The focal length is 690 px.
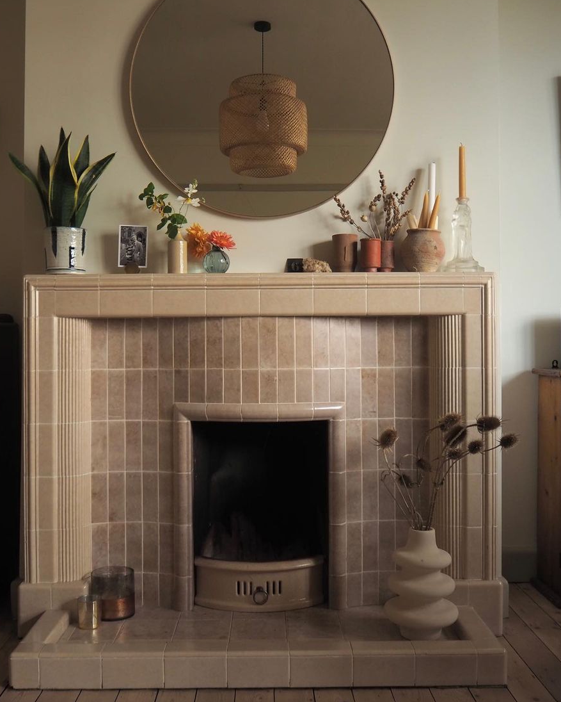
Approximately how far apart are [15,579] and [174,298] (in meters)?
1.17

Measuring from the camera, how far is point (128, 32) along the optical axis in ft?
8.02

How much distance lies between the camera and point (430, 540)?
219 centimetres

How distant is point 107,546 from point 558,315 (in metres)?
2.02

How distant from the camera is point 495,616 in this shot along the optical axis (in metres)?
2.38

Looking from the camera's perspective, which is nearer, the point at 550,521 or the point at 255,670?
the point at 255,670

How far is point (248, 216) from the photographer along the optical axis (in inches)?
96.6

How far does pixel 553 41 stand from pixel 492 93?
0.65 m

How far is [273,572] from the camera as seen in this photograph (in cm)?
240

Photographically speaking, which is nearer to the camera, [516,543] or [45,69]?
[45,69]

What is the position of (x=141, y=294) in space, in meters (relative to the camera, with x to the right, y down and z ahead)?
(-0.47, -0.19, 2.32)

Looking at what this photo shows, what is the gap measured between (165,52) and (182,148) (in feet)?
1.16

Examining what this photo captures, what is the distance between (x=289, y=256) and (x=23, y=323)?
969 mm

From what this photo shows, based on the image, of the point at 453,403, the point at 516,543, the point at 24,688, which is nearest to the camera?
the point at 24,688

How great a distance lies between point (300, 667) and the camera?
6.65 ft

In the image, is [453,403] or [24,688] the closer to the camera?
[24,688]

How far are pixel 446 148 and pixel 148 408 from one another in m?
1.43

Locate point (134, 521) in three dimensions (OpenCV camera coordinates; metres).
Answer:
(-0.53, 0.61, 2.47)

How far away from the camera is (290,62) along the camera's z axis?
2.43 m

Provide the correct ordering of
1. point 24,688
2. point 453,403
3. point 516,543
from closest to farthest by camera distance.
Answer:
point 24,688 → point 453,403 → point 516,543

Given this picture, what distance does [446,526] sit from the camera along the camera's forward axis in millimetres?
2402

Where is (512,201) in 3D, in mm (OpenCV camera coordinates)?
(970, -625, 2879)

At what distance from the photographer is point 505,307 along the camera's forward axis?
2883 mm
